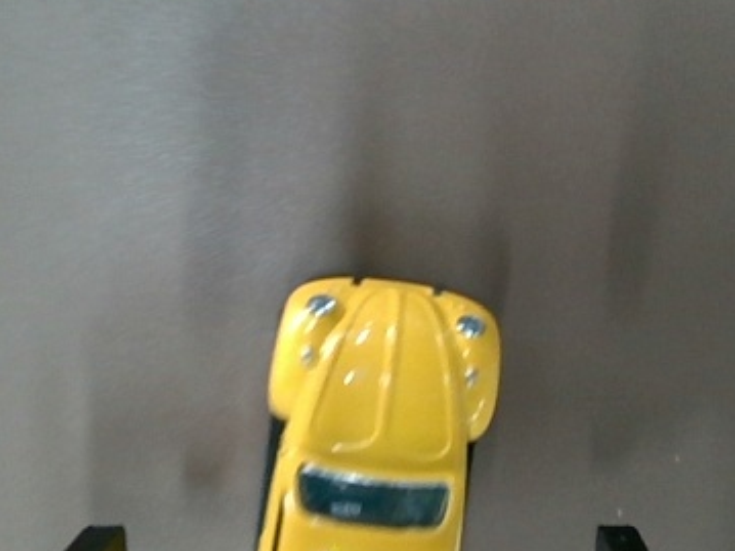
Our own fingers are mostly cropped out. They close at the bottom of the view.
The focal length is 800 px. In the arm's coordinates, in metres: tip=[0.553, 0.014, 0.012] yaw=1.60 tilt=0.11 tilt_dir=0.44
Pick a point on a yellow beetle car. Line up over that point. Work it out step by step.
Yellow beetle car: pixel (381, 396)
Going straight down, the gripper lands at: (363, 540)
Error right in the image ~ 0.005 m
Error up in the image ~ 0.032 m
Image right, in the arm's axes = (cos(yaw), sin(yaw)) = (cos(1.60), sin(1.60)) = (-0.029, 1.000)
Image up, in the arm's axes = (-sin(yaw), cos(yaw)) = (-1.000, -0.029)
Move = error right * image right + error up * image up = 0.005 * (-0.029, 1.000) + 0.032 * (-1.000, -0.029) = (-0.032, 0.004) m
New position = tip + move = (0.553, 0.014) + (-0.032, 0.004) = (0.521, 0.018) m
Length of the move = sqrt((-0.032)**2 + 0.004**2) = 0.032 m
Already lined up (within 0.02 m)? 0.032 >= 0.02, so no
